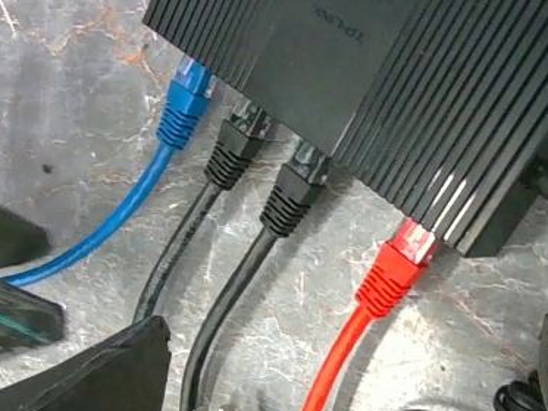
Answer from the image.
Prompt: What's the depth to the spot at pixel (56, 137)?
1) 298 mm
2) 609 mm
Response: 1) 298 mm

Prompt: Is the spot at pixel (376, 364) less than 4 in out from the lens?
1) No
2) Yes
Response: 1) No

